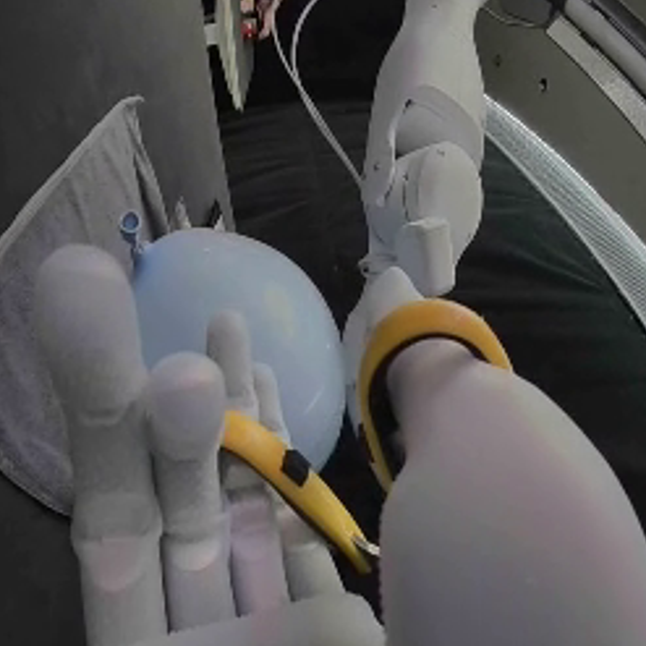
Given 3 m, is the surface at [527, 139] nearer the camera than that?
yes

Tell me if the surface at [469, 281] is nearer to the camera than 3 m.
yes

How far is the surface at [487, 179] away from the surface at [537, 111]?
0.48 m

